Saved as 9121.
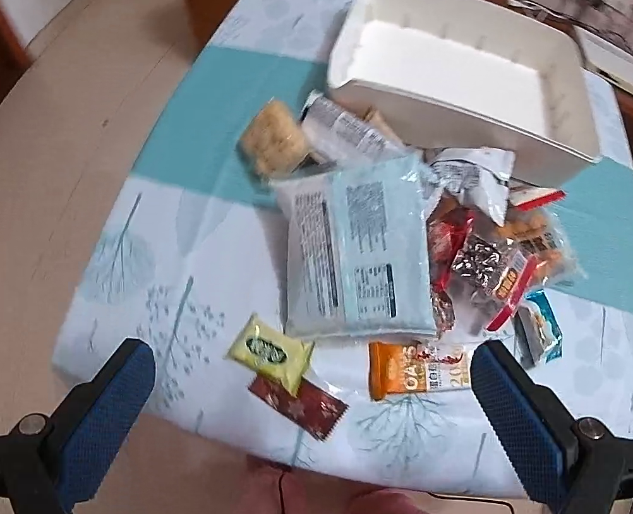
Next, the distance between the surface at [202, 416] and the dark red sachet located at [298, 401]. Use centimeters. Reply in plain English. 8.7 cm or so.
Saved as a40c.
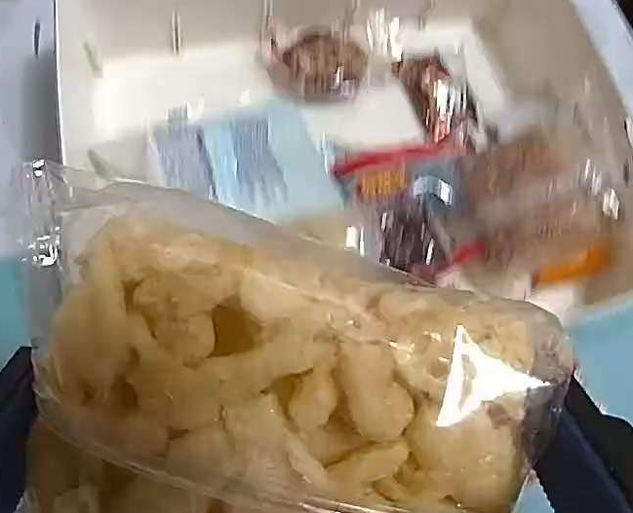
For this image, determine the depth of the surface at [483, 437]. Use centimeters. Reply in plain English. I'd estimate 8.8 cm.
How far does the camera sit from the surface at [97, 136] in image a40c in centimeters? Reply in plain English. 32.9 cm.
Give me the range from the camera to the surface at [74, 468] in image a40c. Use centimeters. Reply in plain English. About 8.9 cm from the camera.
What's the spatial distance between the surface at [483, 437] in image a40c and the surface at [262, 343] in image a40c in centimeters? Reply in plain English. Roughly 3.7 cm in a straight line.
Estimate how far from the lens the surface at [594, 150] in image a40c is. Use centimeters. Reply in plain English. About 30.9 cm.
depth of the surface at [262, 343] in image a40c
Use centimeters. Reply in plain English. Approximately 8.7 cm.
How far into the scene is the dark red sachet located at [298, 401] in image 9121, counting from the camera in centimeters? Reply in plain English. 31.0 cm, roughly.
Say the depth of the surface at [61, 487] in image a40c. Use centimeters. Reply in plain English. 8.9 cm, roughly.
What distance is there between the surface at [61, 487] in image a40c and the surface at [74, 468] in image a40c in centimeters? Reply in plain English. Just about 0.5 cm.
